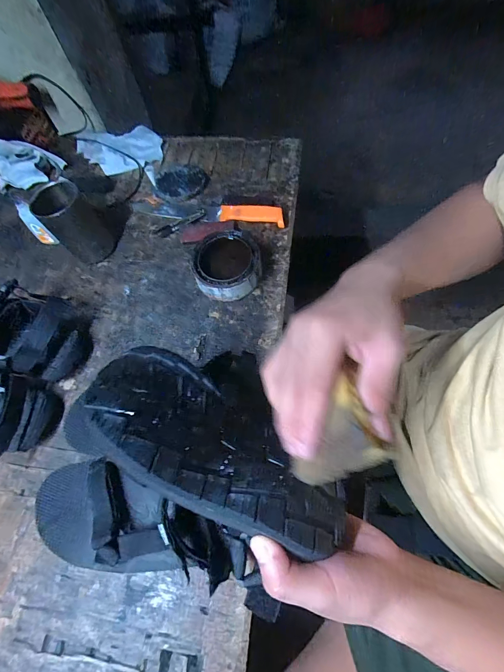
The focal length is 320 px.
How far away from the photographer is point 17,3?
0.455 meters

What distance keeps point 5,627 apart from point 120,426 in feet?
1.061

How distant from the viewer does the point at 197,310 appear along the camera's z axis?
492mm

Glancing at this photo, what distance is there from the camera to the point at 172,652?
1.091ft

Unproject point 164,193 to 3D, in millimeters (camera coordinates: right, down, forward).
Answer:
(-156, -253, 563)

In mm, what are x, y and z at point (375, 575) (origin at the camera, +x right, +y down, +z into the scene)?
(91, 177, 234)

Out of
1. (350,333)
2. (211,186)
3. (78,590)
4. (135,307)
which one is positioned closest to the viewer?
(350,333)

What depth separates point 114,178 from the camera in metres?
0.604

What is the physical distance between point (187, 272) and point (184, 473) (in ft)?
1.153

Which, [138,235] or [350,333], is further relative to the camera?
[138,235]

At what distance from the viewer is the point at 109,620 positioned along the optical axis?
1.145 feet

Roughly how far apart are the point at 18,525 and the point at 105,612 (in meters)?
0.149

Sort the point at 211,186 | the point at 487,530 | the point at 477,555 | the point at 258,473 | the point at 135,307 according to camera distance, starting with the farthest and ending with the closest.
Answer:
1. the point at 211,186
2. the point at 135,307
3. the point at 477,555
4. the point at 487,530
5. the point at 258,473

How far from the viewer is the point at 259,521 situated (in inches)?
8.84

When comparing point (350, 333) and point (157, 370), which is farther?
point (157, 370)

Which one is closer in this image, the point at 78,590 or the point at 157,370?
the point at 157,370

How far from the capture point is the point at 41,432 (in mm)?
429

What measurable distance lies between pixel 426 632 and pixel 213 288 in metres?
0.410

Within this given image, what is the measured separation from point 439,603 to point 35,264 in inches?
26.74

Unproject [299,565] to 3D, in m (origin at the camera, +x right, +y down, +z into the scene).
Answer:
(0.033, 0.159, 0.220)

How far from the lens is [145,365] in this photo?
0.954 feet

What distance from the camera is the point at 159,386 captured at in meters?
0.278

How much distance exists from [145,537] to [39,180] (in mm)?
654
